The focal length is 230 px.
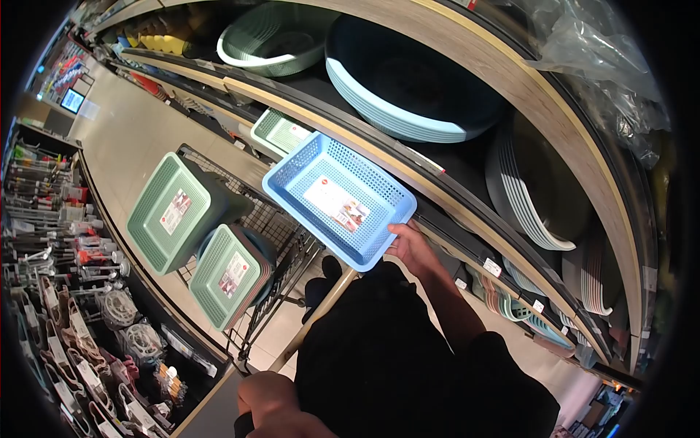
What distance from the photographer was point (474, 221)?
1.234 feet

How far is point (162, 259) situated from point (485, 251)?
3.526 feet

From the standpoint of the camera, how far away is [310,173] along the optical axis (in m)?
0.509

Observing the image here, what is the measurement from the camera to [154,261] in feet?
1.634

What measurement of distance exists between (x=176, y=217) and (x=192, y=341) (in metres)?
1.235

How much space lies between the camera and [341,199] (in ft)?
1.652

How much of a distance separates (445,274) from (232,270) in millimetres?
576

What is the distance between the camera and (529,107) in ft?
0.346

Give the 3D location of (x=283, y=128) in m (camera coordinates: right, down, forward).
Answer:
(-0.196, -0.317, 0.707)

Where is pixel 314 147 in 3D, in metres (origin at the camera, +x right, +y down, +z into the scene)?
(-0.060, -0.168, 0.488)

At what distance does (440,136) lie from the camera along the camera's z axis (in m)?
0.264

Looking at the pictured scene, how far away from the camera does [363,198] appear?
0.510 m

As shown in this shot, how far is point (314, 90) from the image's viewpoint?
1.332ft

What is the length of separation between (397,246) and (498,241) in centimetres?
22.5

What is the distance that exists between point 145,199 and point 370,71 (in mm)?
702

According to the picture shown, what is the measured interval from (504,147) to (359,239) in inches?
13.44

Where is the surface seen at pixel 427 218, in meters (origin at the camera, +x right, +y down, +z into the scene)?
(0.280, -0.009, 0.683)

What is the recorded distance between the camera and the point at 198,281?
59.6 cm
